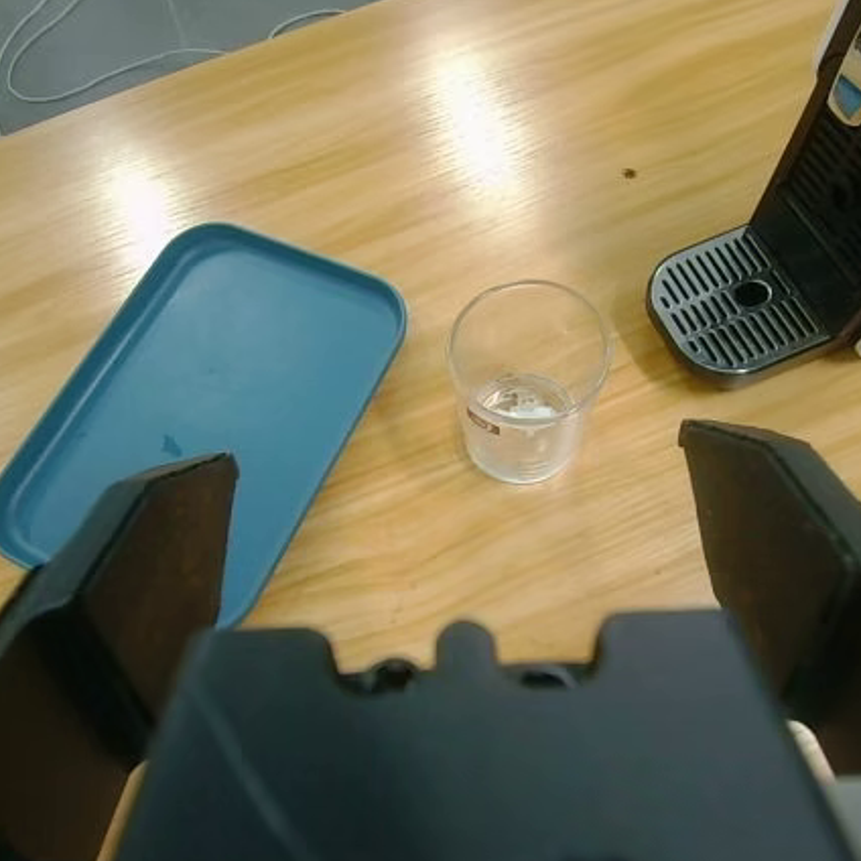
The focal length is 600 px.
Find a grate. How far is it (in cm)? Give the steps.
Position in the image: (723, 303)
Endpoints: (684, 251), (768, 365)
Size in the image = √((768 − 684)² + (365 − 251)²) = 142 px
Real size ≈ 8.1 cm
Distance from the camera = focal length × real size / size in the image = 600 × 8.1 / 142 = 34.2 cm
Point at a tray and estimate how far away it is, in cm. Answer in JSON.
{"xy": [248, 348], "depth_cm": 36.9}
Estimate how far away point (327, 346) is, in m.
0.365
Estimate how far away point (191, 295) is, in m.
0.385
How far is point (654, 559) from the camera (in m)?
0.311
